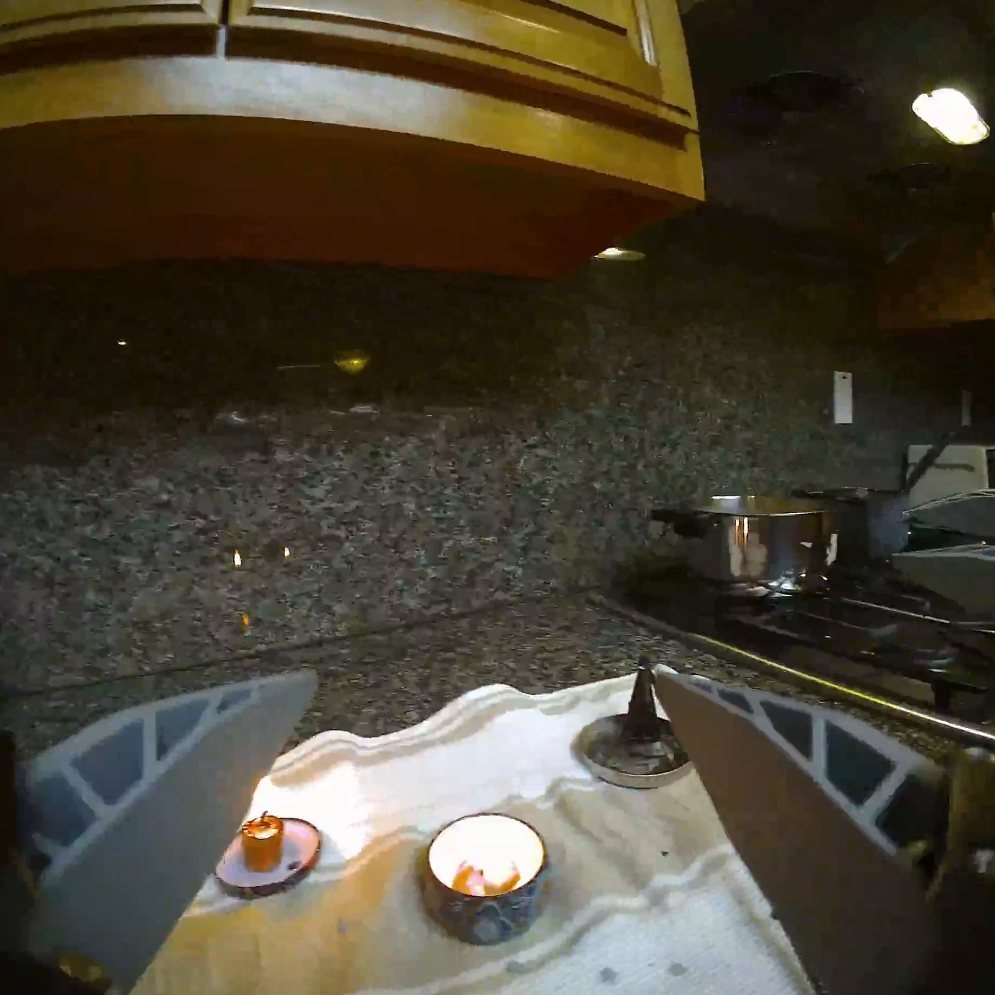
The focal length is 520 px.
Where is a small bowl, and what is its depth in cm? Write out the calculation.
Location: (496, 842)
Endpoints: (485, 813), (485, 945)
Size in the image = 945 - 813 = 132 px
True size ≈ 6.4 cm
Depth = focal length × true size / size in the image = 520 × 6.4 / 132 = 25.2 cm
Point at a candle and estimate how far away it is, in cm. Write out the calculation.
Location: (260, 835)
Endpoints: (261, 815), (261, 871)
Size in the image = 871 - 815 = 56 px
True size ≈ 3.0 cm
Depth = focal length × true size / size in the image = 520 × 3.0 / 56 = 27.9 cm
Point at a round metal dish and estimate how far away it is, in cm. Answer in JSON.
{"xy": [635, 764], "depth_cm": 35.2}
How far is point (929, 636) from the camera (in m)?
0.457
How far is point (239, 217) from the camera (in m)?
0.456
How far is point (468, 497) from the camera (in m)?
0.704
